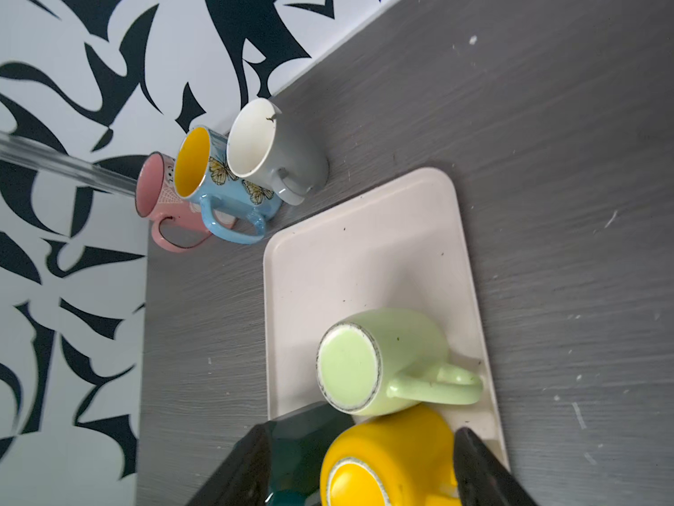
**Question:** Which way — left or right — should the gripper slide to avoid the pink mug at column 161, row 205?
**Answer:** Right

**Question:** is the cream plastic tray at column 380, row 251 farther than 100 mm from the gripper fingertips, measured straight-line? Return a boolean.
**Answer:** True

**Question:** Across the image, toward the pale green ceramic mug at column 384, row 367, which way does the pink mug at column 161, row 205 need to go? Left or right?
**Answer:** Right

